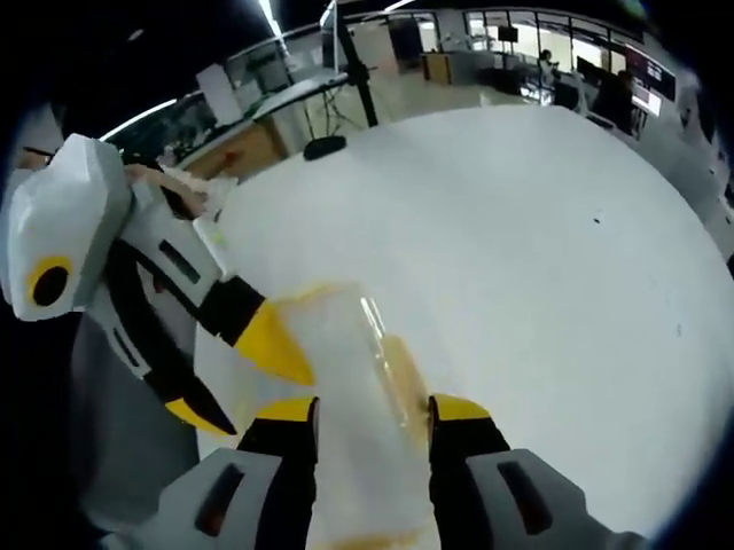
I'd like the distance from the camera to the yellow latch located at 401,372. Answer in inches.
roughly 7.7 in
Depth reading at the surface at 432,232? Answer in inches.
roughly 10.9 in
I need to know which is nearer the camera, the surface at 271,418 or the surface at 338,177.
the surface at 271,418
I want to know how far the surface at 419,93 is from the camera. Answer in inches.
roughly 122.2 in
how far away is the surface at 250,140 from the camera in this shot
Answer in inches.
roughly 56.8 in
